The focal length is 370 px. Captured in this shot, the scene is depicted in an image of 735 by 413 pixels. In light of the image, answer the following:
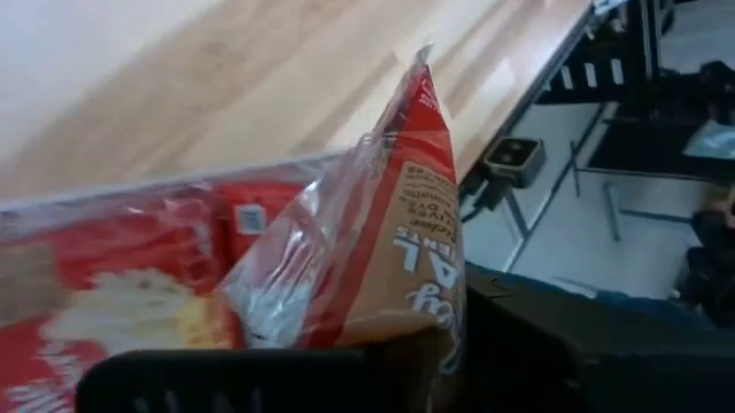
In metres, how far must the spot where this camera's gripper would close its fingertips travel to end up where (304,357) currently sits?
0.075

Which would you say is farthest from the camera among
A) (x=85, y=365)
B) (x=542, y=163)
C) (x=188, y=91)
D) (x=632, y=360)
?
(x=542, y=163)

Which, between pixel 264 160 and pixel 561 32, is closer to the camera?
pixel 264 160

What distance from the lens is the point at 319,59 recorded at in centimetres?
27.3

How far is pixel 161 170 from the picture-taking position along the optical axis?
19.5cm

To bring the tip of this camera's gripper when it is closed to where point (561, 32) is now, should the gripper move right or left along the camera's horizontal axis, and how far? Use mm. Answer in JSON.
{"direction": "right", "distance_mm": 241}

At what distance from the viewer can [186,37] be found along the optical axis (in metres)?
0.198

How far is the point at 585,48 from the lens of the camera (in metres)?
0.707

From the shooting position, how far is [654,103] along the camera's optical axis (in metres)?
0.684

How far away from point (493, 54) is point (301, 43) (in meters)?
0.238

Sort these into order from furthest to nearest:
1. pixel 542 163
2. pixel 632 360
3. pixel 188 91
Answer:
1. pixel 542 163
2. pixel 188 91
3. pixel 632 360

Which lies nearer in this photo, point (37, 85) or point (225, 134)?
point (37, 85)

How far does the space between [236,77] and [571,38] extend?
48.1cm

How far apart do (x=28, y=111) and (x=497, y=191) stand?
35.9cm

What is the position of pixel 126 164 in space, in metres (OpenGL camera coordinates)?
(-0.120, 0.023, -0.181)

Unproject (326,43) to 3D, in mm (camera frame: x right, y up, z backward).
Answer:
(-33, 126, -277)

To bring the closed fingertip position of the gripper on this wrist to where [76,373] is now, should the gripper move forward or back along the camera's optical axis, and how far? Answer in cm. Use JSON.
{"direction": "forward", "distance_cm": 3.5}

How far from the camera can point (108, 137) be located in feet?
0.572

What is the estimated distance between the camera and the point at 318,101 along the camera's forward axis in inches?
10.89

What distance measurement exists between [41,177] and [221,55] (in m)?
0.109

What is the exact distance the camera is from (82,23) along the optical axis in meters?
0.162

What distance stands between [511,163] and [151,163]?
12.37 inches

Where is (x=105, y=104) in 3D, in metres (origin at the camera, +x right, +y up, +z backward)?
(-0.124, 0.050, -0.172)

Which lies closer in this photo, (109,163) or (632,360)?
(632,360)

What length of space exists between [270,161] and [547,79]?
1.301ft

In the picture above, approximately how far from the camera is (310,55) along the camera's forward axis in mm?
266

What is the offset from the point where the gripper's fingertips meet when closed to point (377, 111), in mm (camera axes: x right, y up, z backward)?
(-4, 107, -222)
